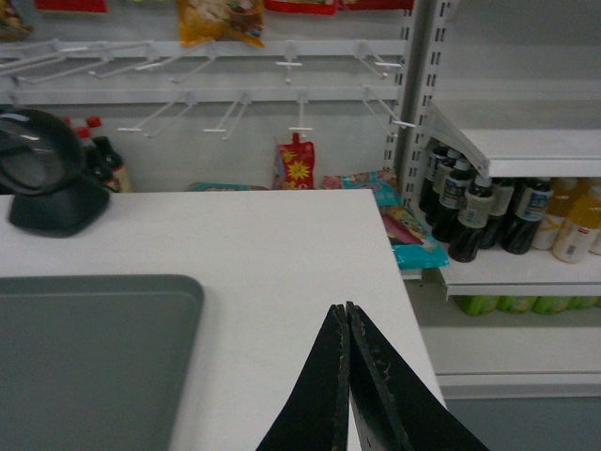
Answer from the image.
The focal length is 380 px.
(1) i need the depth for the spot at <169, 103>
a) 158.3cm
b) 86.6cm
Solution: b
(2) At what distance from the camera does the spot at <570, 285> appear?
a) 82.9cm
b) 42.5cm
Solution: a
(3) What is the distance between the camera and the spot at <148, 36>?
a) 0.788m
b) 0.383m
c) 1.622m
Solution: a
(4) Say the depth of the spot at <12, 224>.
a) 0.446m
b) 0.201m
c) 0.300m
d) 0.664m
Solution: a
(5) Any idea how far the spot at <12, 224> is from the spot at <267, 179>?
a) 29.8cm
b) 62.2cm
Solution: b
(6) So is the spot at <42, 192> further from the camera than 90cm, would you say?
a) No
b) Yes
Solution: a
